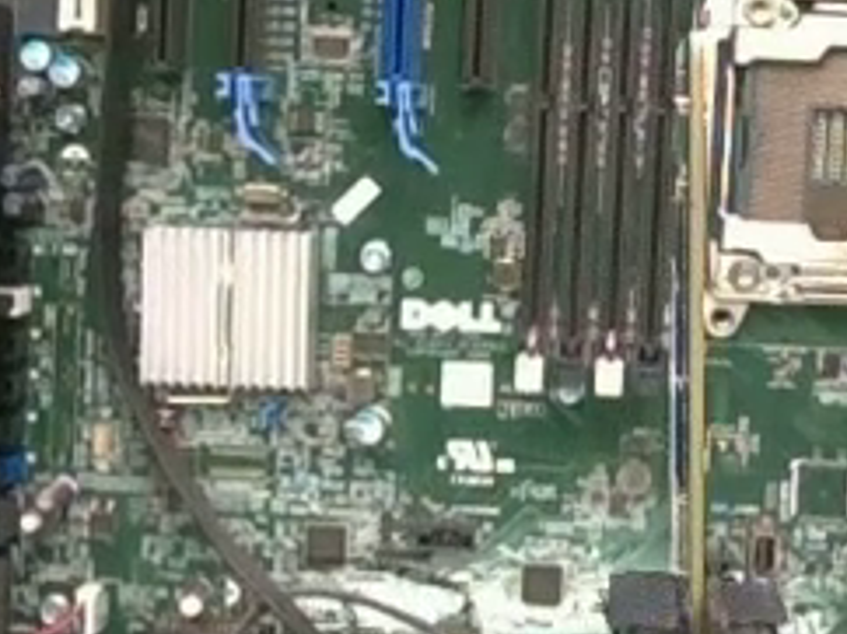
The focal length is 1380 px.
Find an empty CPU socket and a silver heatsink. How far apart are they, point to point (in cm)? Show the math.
Empty CPU socket: pixel (838, 141), depth ≈ 36.4 cm
Silver heatsink: pixel (222, 309), depth ≈ 35.9 cm
Gap in the image plane ≈ 16.7 cm
Depth gap = 36.4 − 35.9 = 0.5 cm
Straight-line distance = √(gap in the image plane² + depth gap²) = √(16.7² + 0.5²) = 16.7 cm
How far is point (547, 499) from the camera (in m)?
0.369
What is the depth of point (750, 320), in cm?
36.8
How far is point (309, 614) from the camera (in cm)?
36.9
